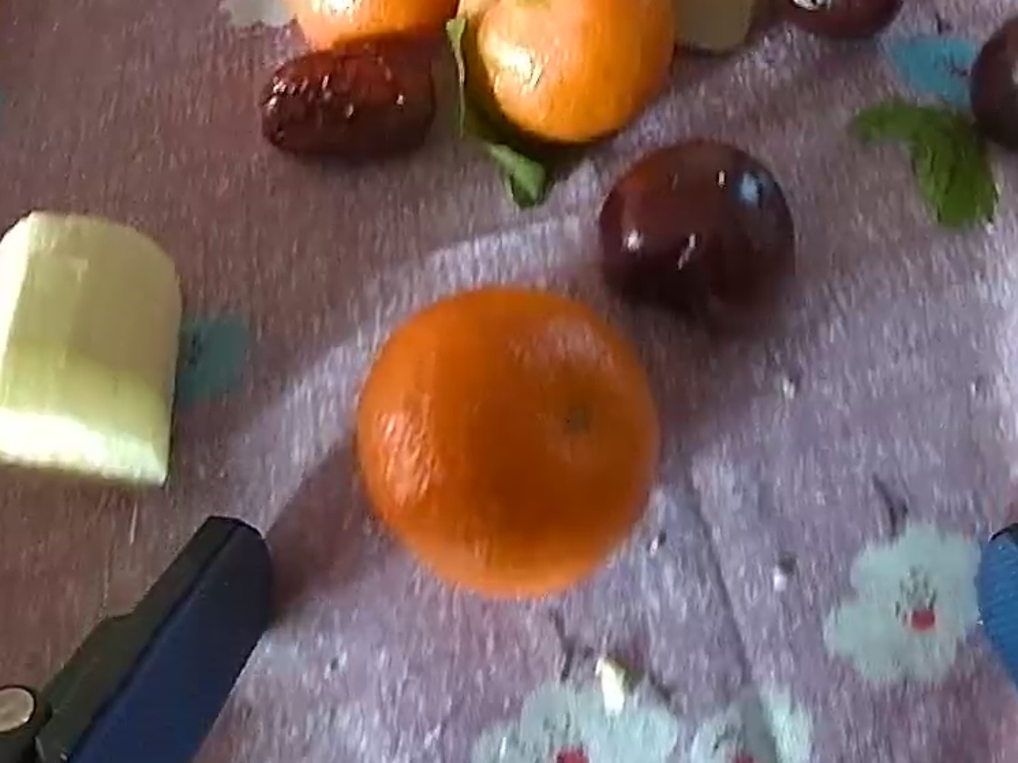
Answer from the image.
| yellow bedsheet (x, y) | No yellow bedsheet in view |
| the plums at (696, 225) z distance from camera | 114 mm |
| tablecloth (x, y) | (908, 321) |
